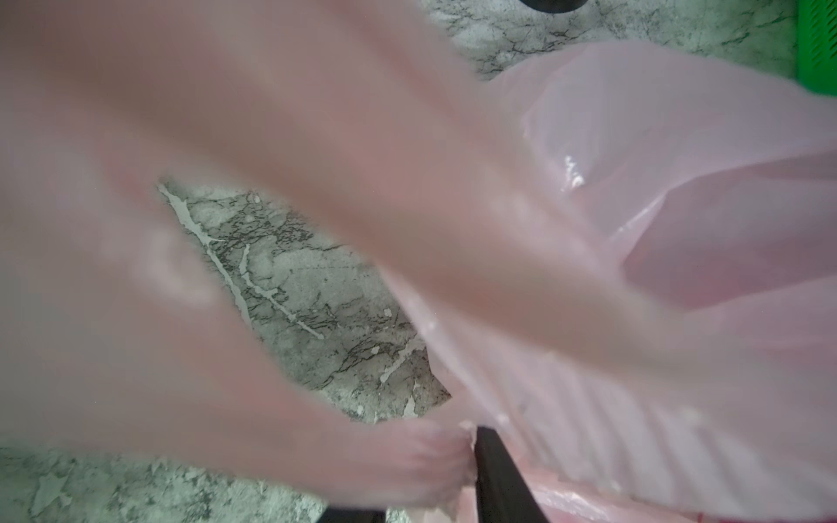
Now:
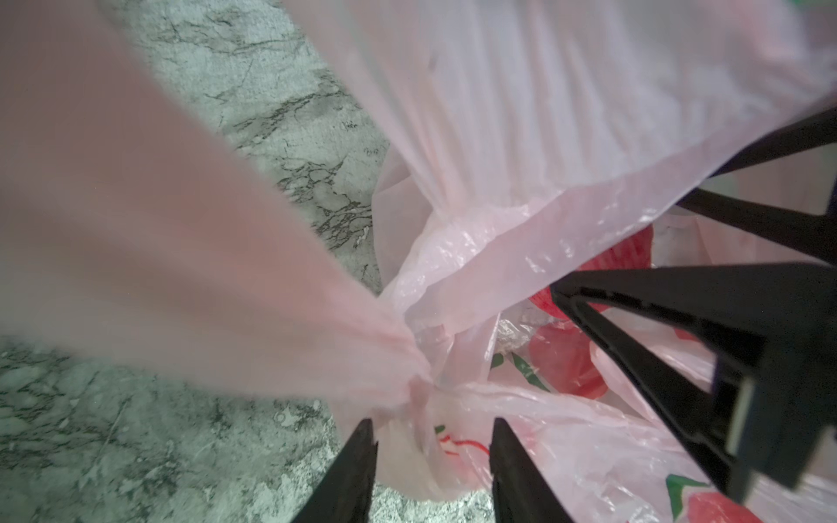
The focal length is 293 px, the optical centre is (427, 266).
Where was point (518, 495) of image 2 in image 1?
on the gripper
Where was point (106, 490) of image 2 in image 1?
[172, 476]
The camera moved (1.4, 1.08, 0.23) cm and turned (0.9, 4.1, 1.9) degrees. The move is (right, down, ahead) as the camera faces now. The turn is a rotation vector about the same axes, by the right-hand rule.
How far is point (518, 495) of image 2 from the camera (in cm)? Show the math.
In image 1: it moves with the camera, so can't triangulate
Depth ≈ 6.4 cm
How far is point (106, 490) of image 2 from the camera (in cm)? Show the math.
In image 1: (172, 476)
Lens distortion: small, but non-square pixels can throw off triangulation
Depth ≈ 15.2 cm
